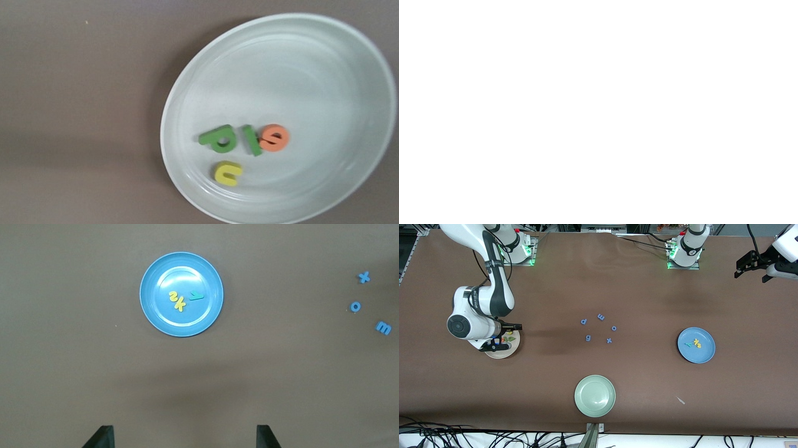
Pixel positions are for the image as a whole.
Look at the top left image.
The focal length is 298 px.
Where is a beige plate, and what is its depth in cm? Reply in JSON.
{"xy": [322, 63], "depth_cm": 24.5}
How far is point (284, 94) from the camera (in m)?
0.259
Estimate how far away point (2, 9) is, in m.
0.238
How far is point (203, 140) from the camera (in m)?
0.274
